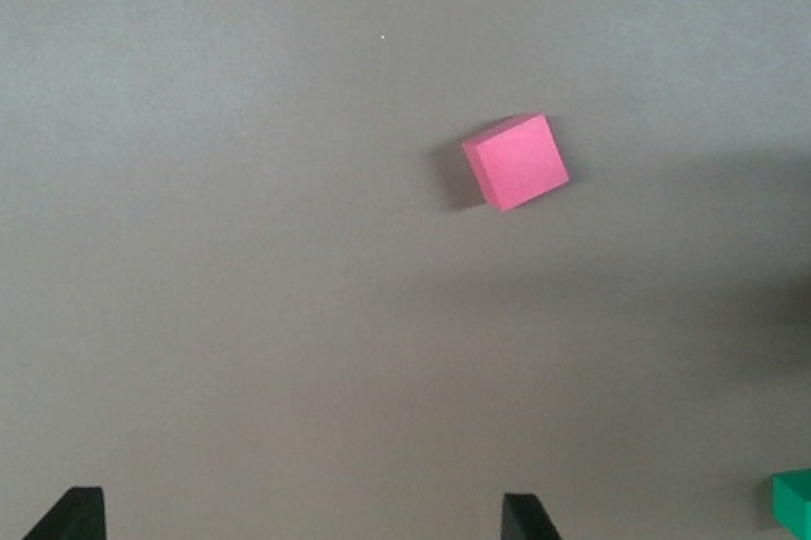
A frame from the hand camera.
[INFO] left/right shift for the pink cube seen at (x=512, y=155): Right: 5.6 in
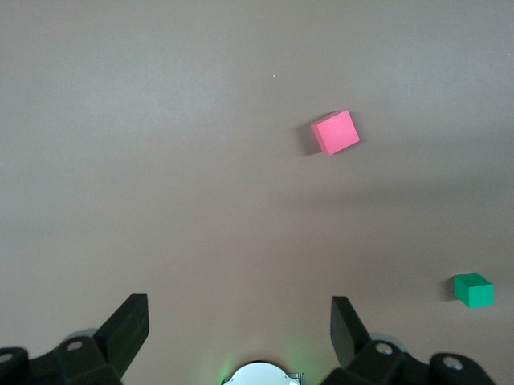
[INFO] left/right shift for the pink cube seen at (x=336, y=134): Right: 5.7 in
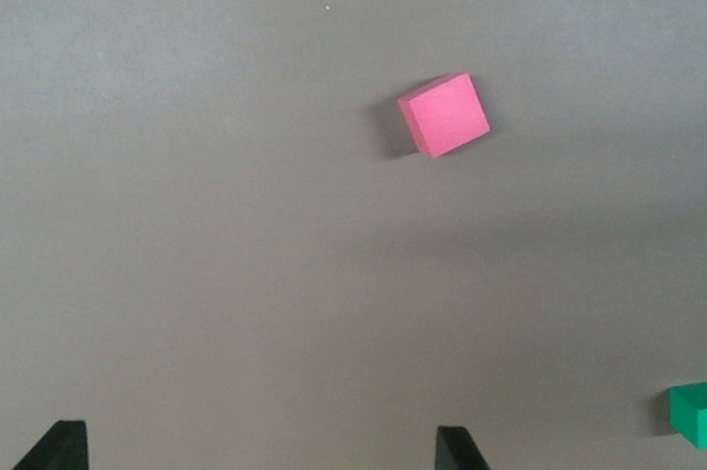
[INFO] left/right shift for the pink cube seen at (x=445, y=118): Right: 5.7 in
